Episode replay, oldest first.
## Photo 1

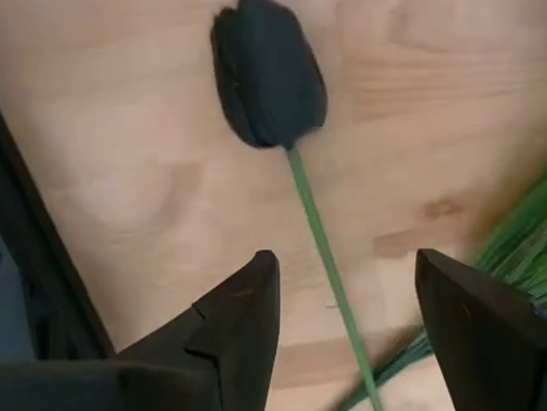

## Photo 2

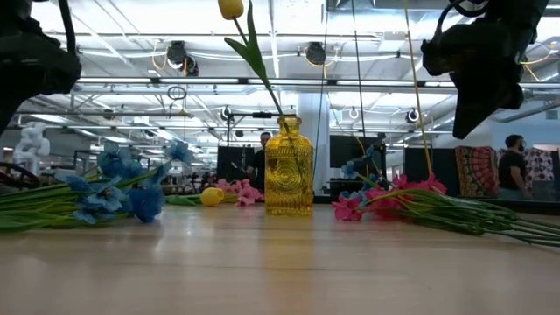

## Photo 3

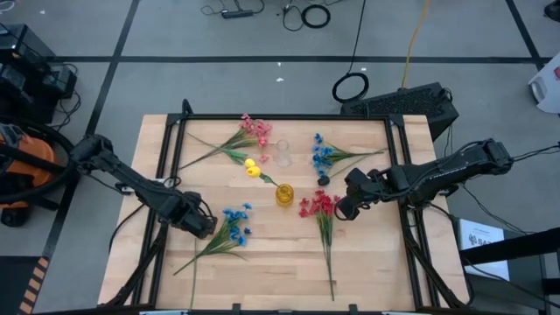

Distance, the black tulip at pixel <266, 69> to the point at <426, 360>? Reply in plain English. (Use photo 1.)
The distance of the black tulip at pixel <266, 69> from the point at <426, 360> is about 15.7 centimeters.
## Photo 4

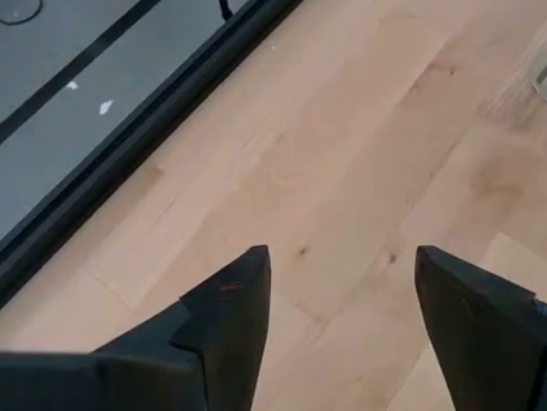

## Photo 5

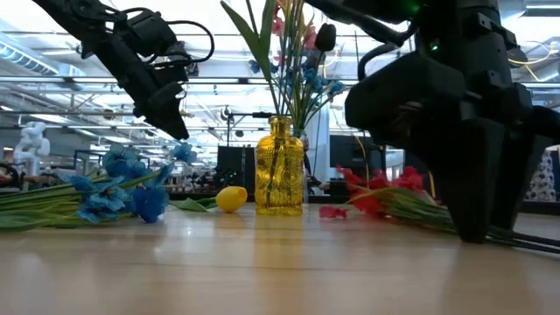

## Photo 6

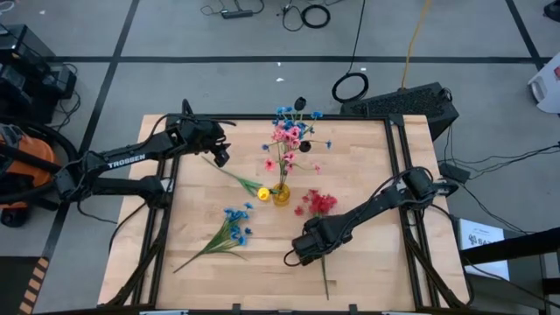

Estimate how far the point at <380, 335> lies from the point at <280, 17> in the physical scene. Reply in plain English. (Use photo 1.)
The distance of the point at <280, 17> from the point at <380, 335> is about 14.6 centimeters.
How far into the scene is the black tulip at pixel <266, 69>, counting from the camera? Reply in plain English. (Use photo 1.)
Relative to the camera, the black tulip at pixel <266, 69> sits at a depth of 13.9 centimeters.
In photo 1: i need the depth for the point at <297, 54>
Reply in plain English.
The point at <297, 54> has a depth from the camera of 14.0 centimeters.
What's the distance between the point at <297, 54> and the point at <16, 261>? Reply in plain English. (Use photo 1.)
The Euclidean distance from the point at <297, 54> to the point at <16, 261> measures 12.8 centimeters.
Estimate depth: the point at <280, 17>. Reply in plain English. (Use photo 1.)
The point at <280, 17> has a depth from the camera of 13.6 centimeters.
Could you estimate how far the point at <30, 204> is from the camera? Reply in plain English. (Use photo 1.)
Looking through the camera, the point at <30, 204> is about 17.4 centimeters away.
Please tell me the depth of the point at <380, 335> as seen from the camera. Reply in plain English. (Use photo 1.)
The point at <380, 335> sits 19.8 centimeters from the camera.
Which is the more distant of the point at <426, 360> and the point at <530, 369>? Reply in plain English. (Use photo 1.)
Of the point at <426, 360> and the point at <530, 369>, the one farther from the camera is the point at <426, 360>.
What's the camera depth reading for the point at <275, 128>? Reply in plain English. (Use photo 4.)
Measured from the camera, the point at <275, 128> is 27.8 centimeters away.
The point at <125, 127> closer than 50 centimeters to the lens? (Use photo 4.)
Yes.
